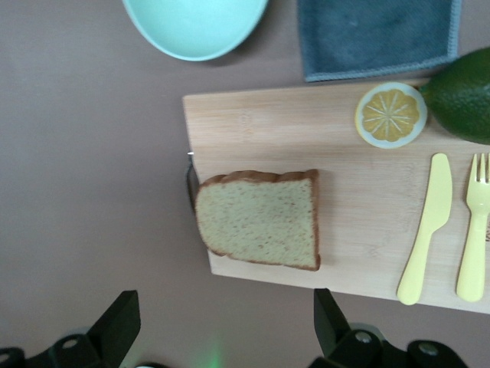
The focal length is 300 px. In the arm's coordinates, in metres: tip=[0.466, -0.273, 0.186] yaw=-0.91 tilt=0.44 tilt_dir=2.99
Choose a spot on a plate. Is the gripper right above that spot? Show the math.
Plate: at (191, 30)
Where the gripper would land: (285, 183)
Offset right in the picture ≈ -0.095 m
Offset up in the picture ≈ 0.143 m
Picture right, in the arm's axes = (cos(yaw), sin(yaw)) = (cos(-0.91), sin(-0.91)) = (0.614, -0.790)
Picture up, in the arm's axes = (-sin(yaw), cos(yaw)) = (0.790, 0.614)
Move = offset right · picture right + offset up · picture up = -0.095 · (0.614, -0.790) + 0.143 · (0.790, 0.614) = (0.055, 0.163) m
Goal = tip + move = (0.466, -0.273) + (0.055, 0.163) = (0.521, -0.110) m
Distance to move = √(0.055² + 0.163²) = 0.172 m
Lined up (within 0.02 m)? 0.172 ≥ 0.02, so no
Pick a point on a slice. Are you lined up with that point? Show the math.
Slice: at (257, 218)
Where the gripper would land: (285, 183)
Offset right in the picture ≈ -0.029 m
Offset up in the picture ≈ -0.046 m
Picture right, in the arm's axes = (cos(yaw), sin(yaw)) = (cos(-0.91), sin(-0.91)) = (0.614, -0.790)
Picture up, in the arm's axes = (-sin(yaw), cos(yaw)) = (0.790, 0.614)
Move = offset right · picture right + offset up · picture up = -0.029 · (0.614, -0.790) + (-0.046) · (0.790, 0.614) = (-0.054, -0.005) m
Goal = tip + move = (0.466, -0.273) + (-0.054, -0.005) = (0.412, -0.278) m
Distance to move = √((-0.054)² + (-0.005)²) = 0.054 m
Lined up (within 0.02 m)? 0.054 ≥ 0.02, so no
